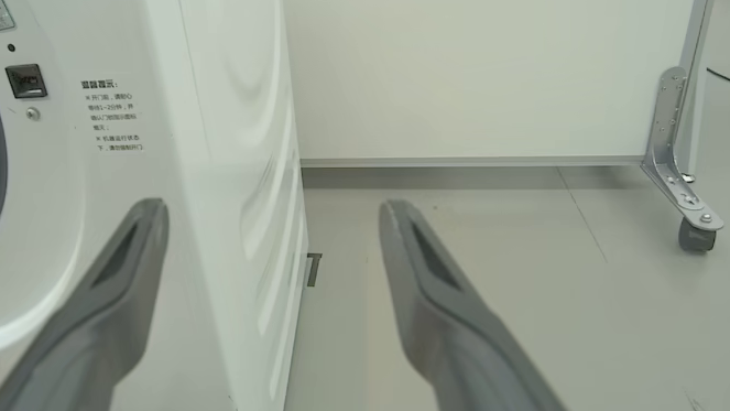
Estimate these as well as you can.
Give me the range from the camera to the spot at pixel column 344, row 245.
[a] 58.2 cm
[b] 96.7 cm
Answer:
[b] 96.7 cm
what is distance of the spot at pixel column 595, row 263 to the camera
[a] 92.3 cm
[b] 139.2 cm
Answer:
[a] 92.3 cm
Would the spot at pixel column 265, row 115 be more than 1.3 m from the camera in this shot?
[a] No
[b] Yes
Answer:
[a] No
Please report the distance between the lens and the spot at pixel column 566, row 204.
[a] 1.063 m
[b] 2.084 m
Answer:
[a] 1.063 m
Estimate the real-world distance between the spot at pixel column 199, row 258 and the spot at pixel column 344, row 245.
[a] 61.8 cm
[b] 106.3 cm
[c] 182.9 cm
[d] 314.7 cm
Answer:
[a] 61.8 cm
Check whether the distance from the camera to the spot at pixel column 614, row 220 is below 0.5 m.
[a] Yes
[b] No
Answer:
[b] No
